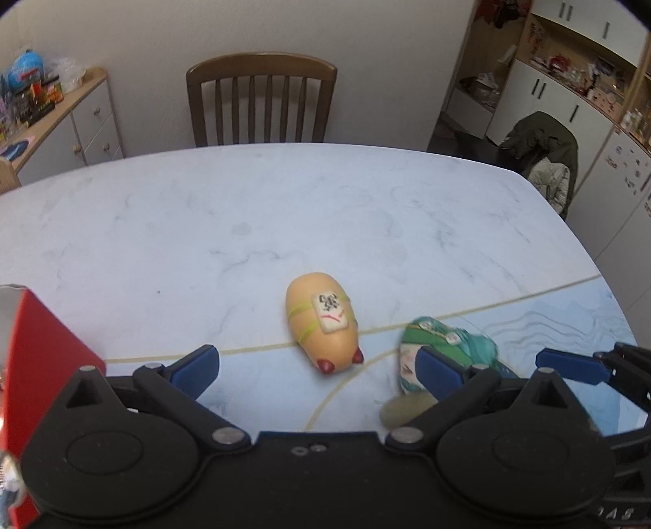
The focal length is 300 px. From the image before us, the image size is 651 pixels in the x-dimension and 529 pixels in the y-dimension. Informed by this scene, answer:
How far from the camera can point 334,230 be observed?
0.312 metres

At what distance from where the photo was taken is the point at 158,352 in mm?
210

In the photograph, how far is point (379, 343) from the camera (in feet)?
0.792

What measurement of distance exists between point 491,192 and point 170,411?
504mm

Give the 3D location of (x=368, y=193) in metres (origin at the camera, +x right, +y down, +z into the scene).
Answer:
(0.060, -0.103, 0.360)

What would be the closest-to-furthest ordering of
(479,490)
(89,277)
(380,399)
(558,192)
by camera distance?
1. (479,490)
2. (380,399)
3. (89,277)
4. (558,192)

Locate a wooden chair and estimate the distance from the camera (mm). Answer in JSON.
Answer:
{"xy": [263, 65], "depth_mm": 717}

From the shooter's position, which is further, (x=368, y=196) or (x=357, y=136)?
(x=357, y=136)

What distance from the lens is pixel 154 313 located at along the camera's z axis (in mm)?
229

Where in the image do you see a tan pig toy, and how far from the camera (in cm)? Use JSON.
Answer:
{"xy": [322, 328], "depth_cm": 19.5}

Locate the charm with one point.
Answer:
[444, 350]

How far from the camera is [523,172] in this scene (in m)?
1.064

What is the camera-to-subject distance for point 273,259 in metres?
0.280

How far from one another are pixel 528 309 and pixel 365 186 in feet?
0.815

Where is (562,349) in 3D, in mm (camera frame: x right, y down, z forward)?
(278, 82, 258)

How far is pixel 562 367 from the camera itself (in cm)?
14.4

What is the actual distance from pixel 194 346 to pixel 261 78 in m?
0.872

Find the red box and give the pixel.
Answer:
(39, 366)

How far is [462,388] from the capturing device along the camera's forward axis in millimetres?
80

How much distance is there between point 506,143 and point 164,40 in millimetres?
1616

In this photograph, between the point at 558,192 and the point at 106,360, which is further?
the point at 558,192

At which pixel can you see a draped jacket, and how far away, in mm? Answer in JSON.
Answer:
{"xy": [545, 151], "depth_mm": 1017}
